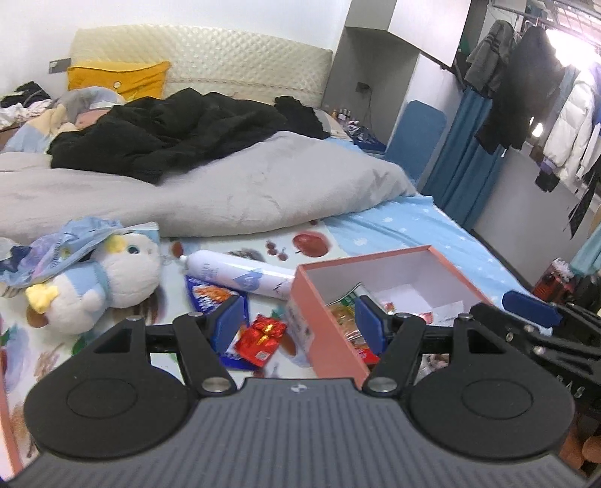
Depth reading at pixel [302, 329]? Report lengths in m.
0.423 m.
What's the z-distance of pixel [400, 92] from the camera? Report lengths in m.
1.764 m.
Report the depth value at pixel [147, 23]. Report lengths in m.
1.160 m.
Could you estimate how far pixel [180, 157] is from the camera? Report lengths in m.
0.622 m.
